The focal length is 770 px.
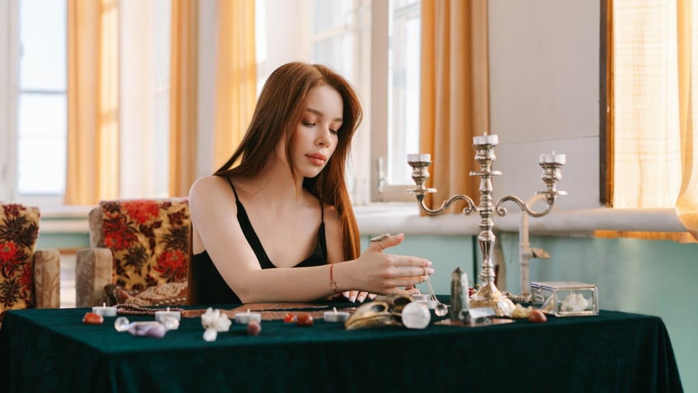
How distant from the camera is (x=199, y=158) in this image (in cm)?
523

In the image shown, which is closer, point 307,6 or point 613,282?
point 613,282

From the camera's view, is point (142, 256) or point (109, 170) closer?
point (142, 256)

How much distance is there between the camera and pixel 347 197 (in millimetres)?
2184

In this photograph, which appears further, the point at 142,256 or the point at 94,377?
the point at 142,256

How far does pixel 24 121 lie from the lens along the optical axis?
19.9 ft

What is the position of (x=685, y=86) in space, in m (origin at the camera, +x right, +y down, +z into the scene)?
(0.94, -0.30, 2.15)

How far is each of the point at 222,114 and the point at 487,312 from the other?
3.70m

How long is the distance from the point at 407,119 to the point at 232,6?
5.70 ft

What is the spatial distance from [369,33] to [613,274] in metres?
2.11

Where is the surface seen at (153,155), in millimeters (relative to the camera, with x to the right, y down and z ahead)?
(-1545, -325, 6074)

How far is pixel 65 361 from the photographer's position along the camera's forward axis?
115 centimetres

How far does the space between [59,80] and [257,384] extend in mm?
5685

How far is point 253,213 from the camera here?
2.00m

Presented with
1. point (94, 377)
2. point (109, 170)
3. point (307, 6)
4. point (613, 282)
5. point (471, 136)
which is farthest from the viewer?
point (109, 170)

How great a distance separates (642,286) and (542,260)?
461 millimetres

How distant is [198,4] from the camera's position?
5.29 meters

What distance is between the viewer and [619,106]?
2.36m

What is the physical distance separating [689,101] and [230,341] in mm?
1552

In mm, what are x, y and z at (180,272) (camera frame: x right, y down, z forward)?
(-770, 348, 3531)

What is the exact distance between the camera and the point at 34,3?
240 inches

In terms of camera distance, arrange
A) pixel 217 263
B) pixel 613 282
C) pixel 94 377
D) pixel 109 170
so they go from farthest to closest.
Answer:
pixel 109 170 → pixel 613 282 → pixel 217 263 → pixel 94 377

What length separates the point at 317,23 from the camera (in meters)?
4.52
